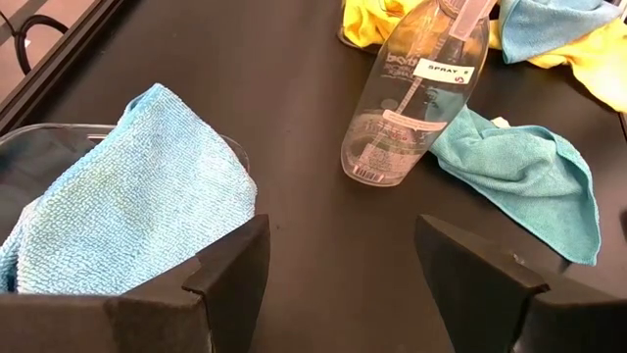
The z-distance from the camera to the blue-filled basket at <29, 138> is 311 mm.
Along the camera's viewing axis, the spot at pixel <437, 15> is 203 mm out.
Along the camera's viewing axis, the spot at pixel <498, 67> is 480 mm out.
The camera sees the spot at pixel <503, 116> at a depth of 434 mm.
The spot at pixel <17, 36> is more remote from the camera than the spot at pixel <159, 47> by 654 mm.
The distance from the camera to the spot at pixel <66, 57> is 367 mm.
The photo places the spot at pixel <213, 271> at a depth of 66 mm.
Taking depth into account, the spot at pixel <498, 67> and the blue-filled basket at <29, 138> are 601 mm apart.
